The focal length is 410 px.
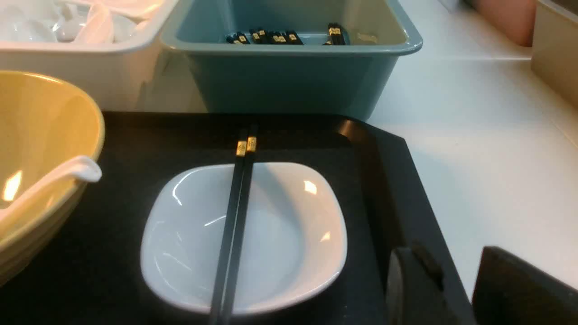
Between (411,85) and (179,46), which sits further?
(411,85)

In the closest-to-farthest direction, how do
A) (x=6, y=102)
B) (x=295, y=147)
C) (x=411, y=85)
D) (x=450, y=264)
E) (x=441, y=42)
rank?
(x=450, y=264), (x=6, y=102), (x=295, y=147), (x=411, y=85), (x=441, y=42)

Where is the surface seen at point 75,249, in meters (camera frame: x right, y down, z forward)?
(-0.155, 0.056, 0.288)

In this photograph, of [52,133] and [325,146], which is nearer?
[52,133]

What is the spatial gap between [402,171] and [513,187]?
10.4 centimetres

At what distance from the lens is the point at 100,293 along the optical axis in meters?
0.261

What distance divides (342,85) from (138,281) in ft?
0.782

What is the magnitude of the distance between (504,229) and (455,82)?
0.236m

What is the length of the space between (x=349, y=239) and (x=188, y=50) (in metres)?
0.202

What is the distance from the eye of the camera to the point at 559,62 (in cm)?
46.2

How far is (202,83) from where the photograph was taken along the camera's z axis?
1.251 feet

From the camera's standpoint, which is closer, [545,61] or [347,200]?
[347,200]

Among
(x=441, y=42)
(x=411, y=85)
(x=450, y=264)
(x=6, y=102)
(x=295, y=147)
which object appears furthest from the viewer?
(x=441, y=42)

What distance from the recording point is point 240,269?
27.0cm

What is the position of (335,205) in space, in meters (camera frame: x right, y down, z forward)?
(0.026, 0.025, 0.284)

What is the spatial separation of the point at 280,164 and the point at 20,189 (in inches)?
7.87

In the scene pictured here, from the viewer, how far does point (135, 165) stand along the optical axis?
14.14 inches

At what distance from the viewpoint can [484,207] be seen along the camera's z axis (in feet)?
1.088

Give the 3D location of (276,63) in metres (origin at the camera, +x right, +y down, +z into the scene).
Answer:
(-0.019, -0.093, 0.358)

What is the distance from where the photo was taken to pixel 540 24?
0.486 m

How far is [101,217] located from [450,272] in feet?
0.821

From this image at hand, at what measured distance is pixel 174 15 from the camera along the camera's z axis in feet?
1.324

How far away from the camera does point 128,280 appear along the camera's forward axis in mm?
268
